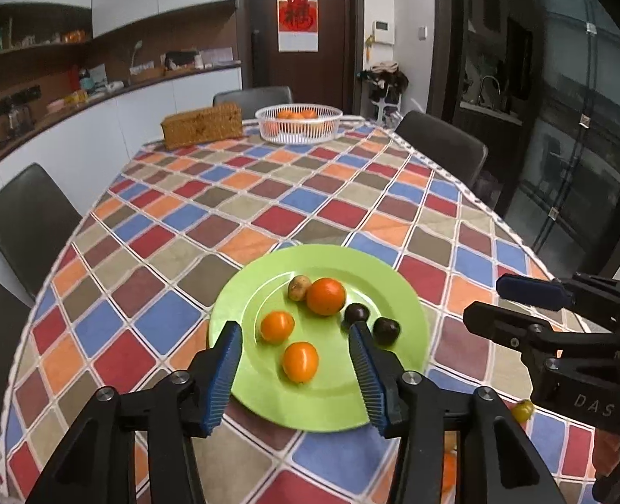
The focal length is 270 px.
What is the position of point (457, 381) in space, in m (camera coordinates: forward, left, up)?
(0.216, -0.152, -0.129)

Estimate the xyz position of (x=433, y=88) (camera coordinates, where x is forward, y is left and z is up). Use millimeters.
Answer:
(1419, -857, 1118)

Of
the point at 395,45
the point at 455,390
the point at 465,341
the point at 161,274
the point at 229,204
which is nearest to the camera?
the point at 455,390

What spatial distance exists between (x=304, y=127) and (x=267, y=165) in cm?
16.8

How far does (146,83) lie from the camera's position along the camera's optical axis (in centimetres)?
124.4

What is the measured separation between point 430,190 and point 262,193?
349mm

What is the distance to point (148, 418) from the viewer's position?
0.060 m

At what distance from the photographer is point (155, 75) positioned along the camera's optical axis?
1.309 meters

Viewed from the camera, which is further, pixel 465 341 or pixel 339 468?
pixel 465 341

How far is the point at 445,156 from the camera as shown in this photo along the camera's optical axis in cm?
61.2

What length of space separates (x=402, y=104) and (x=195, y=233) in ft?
6.828

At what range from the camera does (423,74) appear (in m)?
1.472

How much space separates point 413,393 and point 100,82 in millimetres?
2423

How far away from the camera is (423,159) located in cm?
64.8

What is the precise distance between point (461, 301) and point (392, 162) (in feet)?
1.427

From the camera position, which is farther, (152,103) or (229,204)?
(152,103)

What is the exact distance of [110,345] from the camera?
22.8 centimetres

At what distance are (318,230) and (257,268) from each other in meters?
0.127

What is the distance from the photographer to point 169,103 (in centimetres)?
139.1

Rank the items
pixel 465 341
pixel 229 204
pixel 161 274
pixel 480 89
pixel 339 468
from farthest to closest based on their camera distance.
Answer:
pixel 480 89 > pixel 229 204 > pixel 161 274 > pixel 465 341 > pixel 339 468

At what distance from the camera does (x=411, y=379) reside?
0.078 metres

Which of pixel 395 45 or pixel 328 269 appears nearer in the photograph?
pixel 328 269

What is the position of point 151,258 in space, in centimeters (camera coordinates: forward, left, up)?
(34.0, 23.1, -0.8)
